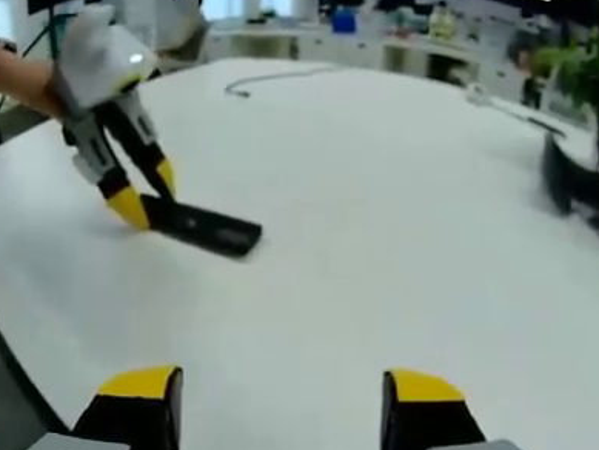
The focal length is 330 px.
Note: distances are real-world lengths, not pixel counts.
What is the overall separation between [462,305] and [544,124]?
737 mm

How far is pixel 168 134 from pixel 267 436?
18.59 inches

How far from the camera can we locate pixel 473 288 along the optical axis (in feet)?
0.781

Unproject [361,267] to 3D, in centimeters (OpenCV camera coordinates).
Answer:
(5.0, 3.5, 26.0)

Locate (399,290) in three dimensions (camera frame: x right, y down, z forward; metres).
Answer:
(0.077, 0.051, 0.239)

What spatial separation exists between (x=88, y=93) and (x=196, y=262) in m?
0.165

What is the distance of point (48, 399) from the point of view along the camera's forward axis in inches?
5.59

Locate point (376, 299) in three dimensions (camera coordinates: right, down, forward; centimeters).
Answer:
(5.7, 5.5, 23.2)

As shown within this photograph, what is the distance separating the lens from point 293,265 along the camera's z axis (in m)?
0.260

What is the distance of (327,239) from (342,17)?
3.365 m

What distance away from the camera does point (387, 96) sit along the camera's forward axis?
0.709 metres

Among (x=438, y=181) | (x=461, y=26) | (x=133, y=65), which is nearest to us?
(x=133, y=65)

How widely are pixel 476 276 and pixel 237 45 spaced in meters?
3.156

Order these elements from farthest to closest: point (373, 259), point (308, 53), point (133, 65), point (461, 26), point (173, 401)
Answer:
point (461, 26) → point (308, 53) → point (373, 259) → point (133, 65) → point (173, 401)

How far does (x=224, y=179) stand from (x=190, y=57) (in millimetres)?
2096

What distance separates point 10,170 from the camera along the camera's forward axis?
0.409 meters

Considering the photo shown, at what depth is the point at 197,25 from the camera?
1879 millimetres

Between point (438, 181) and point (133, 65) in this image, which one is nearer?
point (133, 65)

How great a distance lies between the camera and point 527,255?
268 mm

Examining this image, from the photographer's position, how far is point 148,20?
278.6 centimetres

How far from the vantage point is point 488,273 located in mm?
251

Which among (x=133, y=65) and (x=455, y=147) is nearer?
(x=133, y=65)

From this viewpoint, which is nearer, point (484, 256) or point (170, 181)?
point (484, 256)
